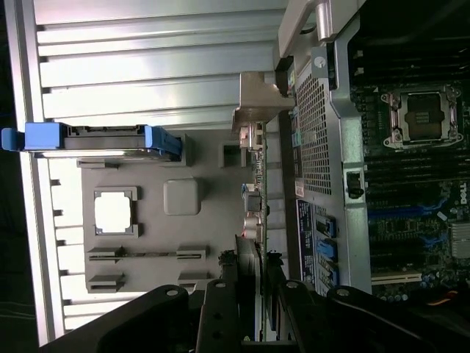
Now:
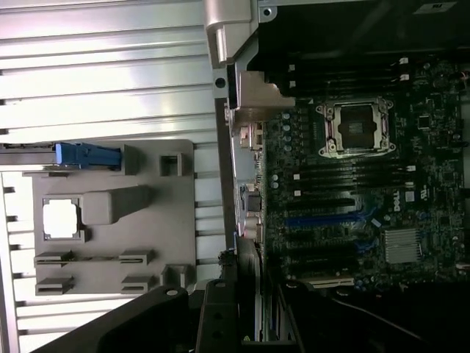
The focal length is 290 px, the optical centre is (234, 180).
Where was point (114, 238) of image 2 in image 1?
[168, 233]
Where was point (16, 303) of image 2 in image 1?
[63, 301]
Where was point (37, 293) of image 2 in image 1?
[89, 291]
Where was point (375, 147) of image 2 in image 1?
[442, 137]
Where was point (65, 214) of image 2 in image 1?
[118, 207]
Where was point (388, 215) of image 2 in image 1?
[455, 208]
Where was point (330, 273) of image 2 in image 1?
[394, 269]
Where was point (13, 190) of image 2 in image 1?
[59, 183]
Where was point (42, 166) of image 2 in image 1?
[123, 151]
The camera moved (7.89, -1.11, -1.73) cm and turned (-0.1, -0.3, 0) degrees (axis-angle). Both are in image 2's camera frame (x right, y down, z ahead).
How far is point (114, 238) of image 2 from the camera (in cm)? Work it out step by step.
Same point in image 1: (168, 233)
Lens distortion: small
Corrected for the turn = (168, 233) rotated by (0.1, 0.3, 0) degrees = (170, 232)
Shift in x = 170 - 114 = 56 px
Pixels from centre = 170 - 234 = -64 px
Depth = (focal length * move right - pixels from centre * move ahead) / shift = (290 * 7.89 - (-64) * (-1.73)) / 56 = (2288.1 - 110.72) / 56 = 2177.38 / 56 = 38.9 cm
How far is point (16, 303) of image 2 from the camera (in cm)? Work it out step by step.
Same point in image 1: (63, 301)
Lens distortion: small
Corrected for the turn = (63, 301) rotated by (0.1, 0.3, 0) degrees = (65, 300)
Shift in x = 65 - 16 = 49 px
Pixels from centre = 65 - 234 = -169 px
Depth = (focal length * move right - pixels from centre * move ahead) / shift = (290 * 7.89 - (-169) * (-1.73)) / 49 = (2288.1 - 292.37) / 49 = 1995.73 / 49 = 40.7 cm
